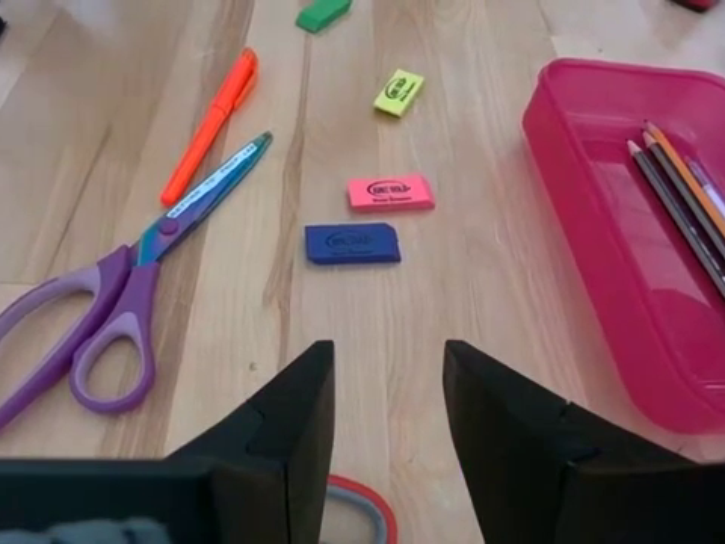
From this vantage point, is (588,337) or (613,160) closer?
(588,337)

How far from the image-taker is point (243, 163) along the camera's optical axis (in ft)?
0.919

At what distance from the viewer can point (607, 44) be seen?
0.396 metres

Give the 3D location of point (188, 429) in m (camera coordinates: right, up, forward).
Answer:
(-0.074, -0.067, 0.202)

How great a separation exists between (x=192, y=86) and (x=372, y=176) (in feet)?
0.450

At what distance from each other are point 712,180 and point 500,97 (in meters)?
0.142

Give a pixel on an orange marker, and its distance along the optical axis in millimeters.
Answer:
[207,124], 290 millimeters

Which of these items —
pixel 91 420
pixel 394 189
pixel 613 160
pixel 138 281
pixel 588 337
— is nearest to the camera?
pixel 91 420

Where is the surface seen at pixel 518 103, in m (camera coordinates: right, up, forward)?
(0.108, 0.117, 0.344)

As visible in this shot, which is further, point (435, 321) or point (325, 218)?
point (325, 218)

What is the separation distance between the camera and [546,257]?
273 mm

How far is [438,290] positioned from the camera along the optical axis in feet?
0.832

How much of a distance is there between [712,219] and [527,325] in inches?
5.36

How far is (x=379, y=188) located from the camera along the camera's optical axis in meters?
0.280

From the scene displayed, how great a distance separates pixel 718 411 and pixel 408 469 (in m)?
0.120

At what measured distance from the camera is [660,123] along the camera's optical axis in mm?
333

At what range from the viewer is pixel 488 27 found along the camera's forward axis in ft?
1.287

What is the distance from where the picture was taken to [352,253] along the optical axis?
0.254m
